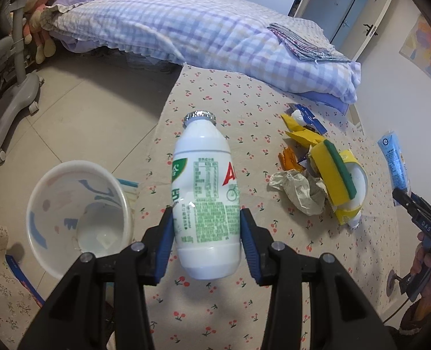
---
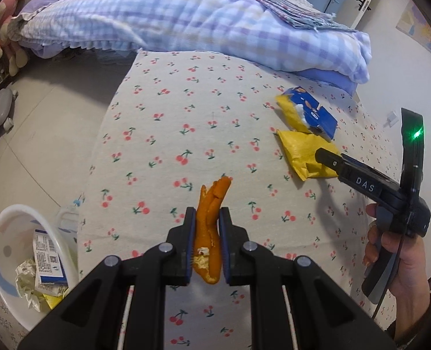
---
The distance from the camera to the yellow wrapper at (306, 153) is 0.199 m.
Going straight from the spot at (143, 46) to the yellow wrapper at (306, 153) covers 0.440 m.
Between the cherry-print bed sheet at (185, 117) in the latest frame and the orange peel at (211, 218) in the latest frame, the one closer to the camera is the orange peel.
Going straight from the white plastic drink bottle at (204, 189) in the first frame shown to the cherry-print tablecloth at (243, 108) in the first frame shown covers 0.270 m.
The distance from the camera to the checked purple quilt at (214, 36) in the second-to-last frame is 0.393 m.
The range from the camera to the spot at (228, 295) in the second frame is 0.135 m.
